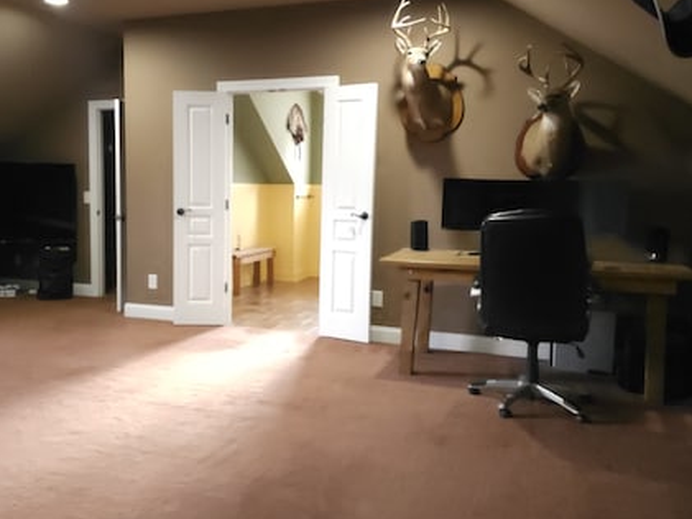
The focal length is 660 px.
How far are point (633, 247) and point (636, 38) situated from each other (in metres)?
1.47

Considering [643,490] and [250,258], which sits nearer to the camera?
[643,490]

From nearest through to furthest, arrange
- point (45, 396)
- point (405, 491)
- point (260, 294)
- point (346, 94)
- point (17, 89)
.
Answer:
point (405, 491), point (45, 396), point (346, 94), point (17, 89), point (260, 294)

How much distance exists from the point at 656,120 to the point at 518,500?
297 centimetres

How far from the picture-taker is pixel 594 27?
3890mm

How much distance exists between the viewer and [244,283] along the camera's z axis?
305 inches

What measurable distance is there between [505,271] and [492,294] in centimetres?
15

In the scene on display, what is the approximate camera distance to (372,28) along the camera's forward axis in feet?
16.3

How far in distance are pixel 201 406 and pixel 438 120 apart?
103 inches

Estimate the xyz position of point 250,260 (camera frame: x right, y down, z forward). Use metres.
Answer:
(-1.08, 0.01, 7.36)

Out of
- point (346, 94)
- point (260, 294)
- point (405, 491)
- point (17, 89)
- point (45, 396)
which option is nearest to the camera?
point (405, 491)

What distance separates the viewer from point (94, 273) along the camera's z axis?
22.2 feet

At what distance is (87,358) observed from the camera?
169 inches

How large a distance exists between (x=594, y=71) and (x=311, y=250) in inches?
190

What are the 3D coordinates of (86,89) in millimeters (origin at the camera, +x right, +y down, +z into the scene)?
(-2738, -1798, 6677)

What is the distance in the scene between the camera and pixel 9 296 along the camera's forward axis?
6.61 meters

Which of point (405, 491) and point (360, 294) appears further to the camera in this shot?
point (360, 294)

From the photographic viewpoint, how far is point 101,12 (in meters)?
5.18

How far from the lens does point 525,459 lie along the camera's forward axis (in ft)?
9.66

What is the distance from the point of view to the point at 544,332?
3.39 metres

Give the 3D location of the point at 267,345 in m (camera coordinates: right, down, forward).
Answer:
(-0.59, 0.64, 4.86)

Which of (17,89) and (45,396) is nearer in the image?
(45,396)

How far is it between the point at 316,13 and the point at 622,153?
2.43 meters
